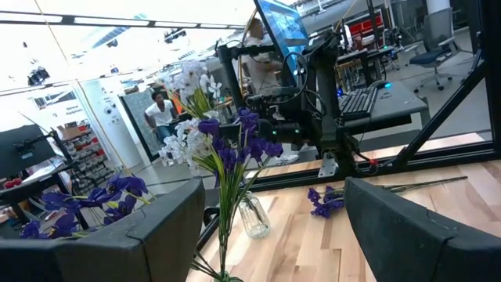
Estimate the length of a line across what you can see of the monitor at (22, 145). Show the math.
Physical size ≈ 40.2 cm
Endpoints: (18, 128), (28, 167)
Apparent size = √((28 − 18)² + (167 − 128)²) = 40 px
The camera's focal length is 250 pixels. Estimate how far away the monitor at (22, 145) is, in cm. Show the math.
Distance = focal length × physical size / apparent size = 250 × 40.2 / 40 = 251.2 cm
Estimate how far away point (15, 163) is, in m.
2.484
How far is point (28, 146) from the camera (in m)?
2.593
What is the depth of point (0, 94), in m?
4.006
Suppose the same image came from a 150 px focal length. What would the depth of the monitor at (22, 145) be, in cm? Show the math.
Distance = focal length × physical size / apparent size = 150 × 40.2 / 40 = 150.8 cm
